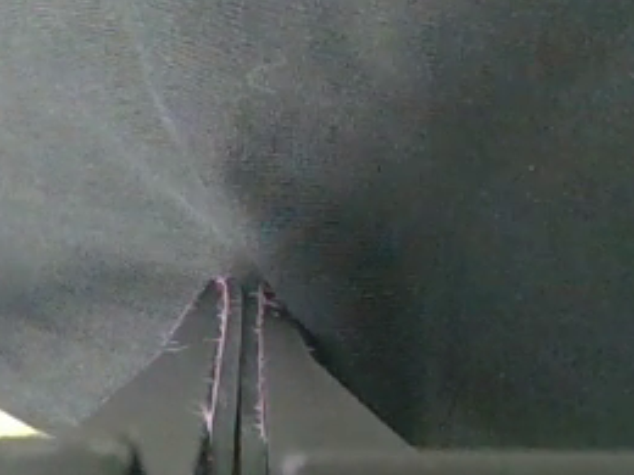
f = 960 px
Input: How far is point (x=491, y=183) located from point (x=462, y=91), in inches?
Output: 0.5 inches
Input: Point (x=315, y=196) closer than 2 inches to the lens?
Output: No
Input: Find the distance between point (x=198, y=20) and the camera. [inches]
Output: 5.3 inches
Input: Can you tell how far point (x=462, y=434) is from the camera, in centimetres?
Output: 13.7 centimetres
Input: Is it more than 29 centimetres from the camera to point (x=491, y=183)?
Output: No
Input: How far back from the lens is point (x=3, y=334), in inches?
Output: 7.8 inches
